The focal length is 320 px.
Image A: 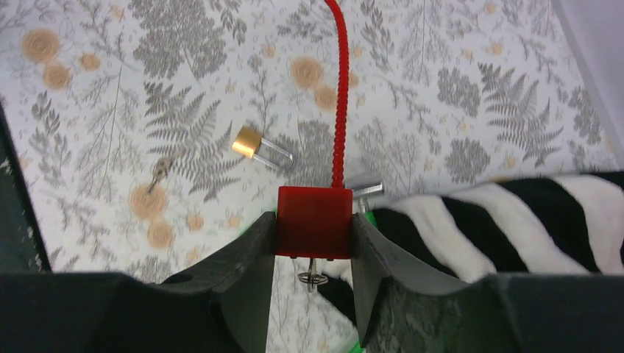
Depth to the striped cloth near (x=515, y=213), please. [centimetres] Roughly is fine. 34 centimetres
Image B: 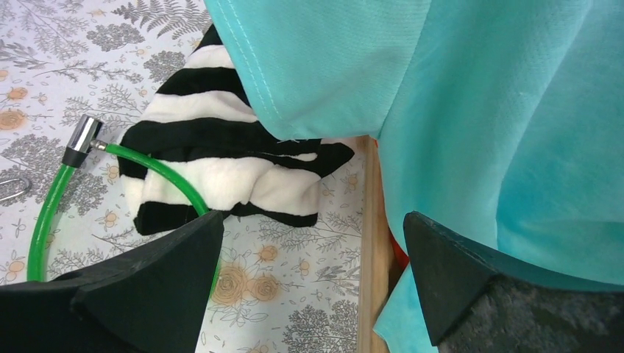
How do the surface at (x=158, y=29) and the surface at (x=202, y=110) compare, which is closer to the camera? the surface at (x=202, y=110)
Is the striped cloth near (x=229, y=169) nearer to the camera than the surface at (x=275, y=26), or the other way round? the surface at (x=275, y=26)
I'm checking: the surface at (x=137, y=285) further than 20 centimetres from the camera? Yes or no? no
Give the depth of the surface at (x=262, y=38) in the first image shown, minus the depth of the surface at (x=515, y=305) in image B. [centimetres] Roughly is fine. 32 centimetres
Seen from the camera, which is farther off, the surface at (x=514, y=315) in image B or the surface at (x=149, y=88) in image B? the surface at (x=149, y=88) in image B
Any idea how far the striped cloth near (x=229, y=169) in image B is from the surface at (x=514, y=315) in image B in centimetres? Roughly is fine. 31 centimetres
